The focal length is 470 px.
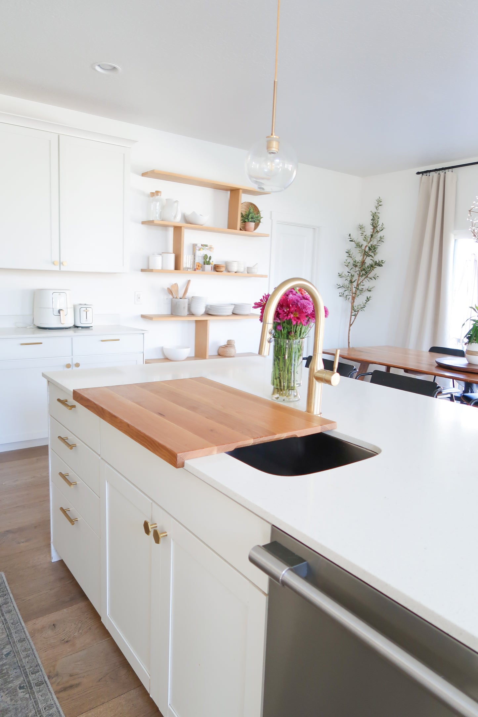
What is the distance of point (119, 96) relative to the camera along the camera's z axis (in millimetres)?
3426

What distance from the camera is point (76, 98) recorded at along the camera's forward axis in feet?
11.4

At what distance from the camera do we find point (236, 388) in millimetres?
1748

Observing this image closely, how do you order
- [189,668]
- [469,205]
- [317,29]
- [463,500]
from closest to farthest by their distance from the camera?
[463,500], [189,668], [317,29], [469,205]

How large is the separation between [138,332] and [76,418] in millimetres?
2133

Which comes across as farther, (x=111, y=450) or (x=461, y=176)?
(x=461, y=176)

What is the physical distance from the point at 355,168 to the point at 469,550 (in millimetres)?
5245

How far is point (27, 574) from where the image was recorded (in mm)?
2051

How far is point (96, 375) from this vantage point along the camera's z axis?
1.90m

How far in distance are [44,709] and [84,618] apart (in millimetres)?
405

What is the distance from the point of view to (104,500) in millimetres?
1522

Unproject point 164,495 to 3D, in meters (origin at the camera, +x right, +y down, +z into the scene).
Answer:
(-0.19, 0.34, 1.17)

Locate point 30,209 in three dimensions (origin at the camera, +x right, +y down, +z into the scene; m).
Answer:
(-1.50, -1.07, 3.39)

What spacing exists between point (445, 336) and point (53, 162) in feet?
12.9

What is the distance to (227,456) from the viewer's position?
1086 millimetres

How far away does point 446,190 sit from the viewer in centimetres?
477

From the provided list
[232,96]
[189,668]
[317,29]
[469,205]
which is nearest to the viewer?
[189,668]

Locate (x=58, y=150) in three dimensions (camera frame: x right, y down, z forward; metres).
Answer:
(-1.32, -1.51, 3.42)

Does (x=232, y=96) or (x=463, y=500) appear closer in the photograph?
(x=463, y=500)

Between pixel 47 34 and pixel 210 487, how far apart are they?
2779mm

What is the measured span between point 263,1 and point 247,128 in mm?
1824

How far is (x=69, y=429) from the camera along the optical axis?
70.9 inches

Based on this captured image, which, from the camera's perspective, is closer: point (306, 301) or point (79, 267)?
point (306, 301)
